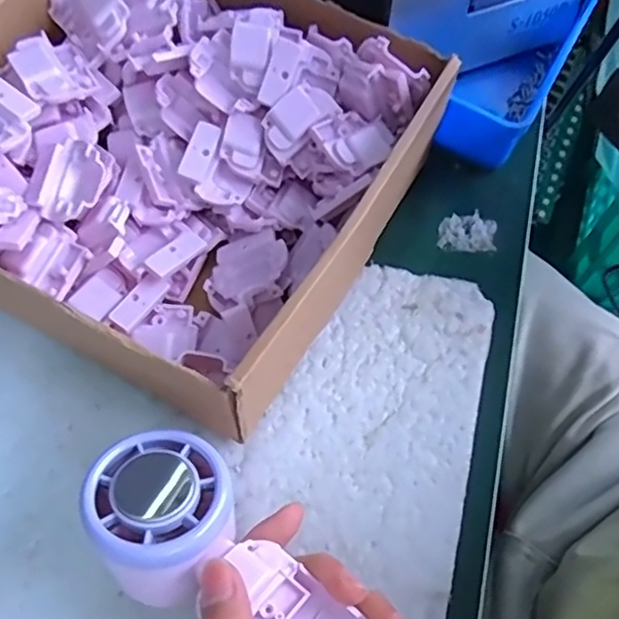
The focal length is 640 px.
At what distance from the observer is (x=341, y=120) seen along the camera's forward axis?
318 mm

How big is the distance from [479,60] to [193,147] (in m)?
0.177

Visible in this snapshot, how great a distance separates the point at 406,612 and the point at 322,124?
229 mm

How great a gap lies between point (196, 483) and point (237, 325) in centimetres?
8.0

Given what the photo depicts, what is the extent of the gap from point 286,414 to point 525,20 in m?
0.249

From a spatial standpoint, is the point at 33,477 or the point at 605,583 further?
the point at 605,583

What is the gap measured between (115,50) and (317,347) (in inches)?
6.74

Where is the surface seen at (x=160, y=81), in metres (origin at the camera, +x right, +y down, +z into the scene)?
(-0.071, -0.106, 0.321)

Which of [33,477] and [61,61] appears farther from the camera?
[61,61]

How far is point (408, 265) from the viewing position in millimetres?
338

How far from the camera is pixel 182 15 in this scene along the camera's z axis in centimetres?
33.0

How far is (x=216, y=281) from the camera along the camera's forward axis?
315 mm

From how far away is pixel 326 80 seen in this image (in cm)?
32.3

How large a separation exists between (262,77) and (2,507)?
0.234 meters

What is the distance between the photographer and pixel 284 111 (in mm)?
313

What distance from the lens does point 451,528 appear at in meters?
0.282

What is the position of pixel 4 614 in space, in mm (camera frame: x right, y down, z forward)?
(-135, 135, 267)

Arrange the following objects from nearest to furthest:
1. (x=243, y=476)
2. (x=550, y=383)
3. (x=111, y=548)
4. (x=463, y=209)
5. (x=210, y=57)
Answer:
(x=111, y=548)
(x=243, y=476)
(x=210, y=57)
(x=463, y=209)
(x=550, y=383)

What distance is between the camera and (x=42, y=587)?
0.893 feet

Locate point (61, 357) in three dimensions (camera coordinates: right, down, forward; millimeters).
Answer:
(-122, 24, 313)

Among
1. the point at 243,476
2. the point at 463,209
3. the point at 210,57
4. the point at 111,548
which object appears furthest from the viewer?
the point at 463,209

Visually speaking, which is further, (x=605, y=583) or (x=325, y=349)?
(x=605, y=583)

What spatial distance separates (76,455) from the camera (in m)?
0.294
